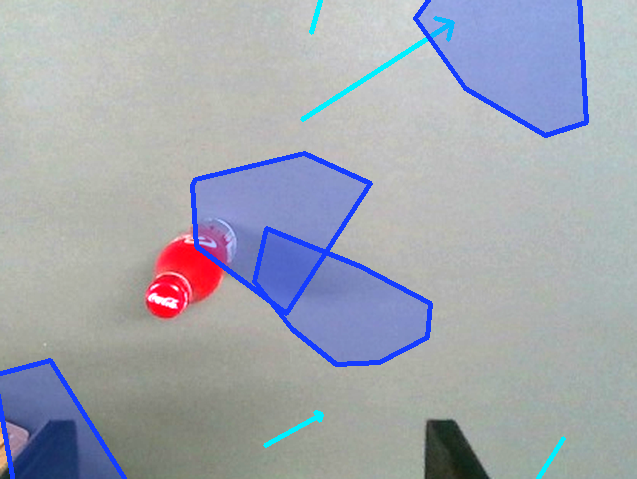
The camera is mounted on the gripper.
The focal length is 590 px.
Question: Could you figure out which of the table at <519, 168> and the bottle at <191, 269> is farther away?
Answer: That would be the table.

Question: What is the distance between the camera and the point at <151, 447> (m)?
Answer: Estimated at 0.622 m.

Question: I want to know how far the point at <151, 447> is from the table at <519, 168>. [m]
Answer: The distance is about 0.474 m.

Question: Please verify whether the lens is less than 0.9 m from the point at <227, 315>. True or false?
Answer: true

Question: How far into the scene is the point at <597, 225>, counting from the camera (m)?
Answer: I'd estimate 0.595 m.

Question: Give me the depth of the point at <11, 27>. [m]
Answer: Somewhere near 0.538 m.

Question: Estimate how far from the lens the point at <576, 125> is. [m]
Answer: Its depth is about 0.576 m.

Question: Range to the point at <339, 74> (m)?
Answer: Its depth is about 0.558 m.

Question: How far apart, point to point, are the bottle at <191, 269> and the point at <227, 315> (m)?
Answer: My estimate is 0.171 m.

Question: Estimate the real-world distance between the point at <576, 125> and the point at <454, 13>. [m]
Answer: I'd say 0.158 m.

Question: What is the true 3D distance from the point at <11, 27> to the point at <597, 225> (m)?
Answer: 0.597 m or so.

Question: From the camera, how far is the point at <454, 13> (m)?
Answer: About 0.551 m from the camera.

